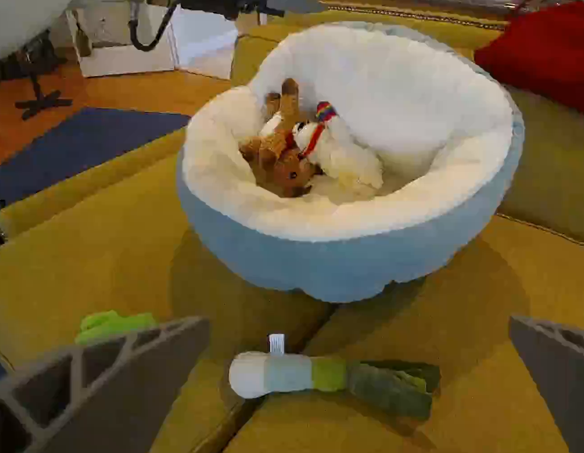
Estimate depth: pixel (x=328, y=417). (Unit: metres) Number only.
0.503

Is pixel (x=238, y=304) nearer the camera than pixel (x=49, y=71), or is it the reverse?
pixel (x=238, y=304)

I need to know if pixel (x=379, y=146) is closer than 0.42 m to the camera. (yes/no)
No.

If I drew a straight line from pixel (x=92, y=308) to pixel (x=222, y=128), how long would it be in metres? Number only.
0.329

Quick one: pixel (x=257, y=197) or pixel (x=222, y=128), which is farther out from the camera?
pixel (x=222, y=128)

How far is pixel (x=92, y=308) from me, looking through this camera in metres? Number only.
0.660

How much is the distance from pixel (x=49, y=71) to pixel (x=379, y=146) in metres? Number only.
4.257

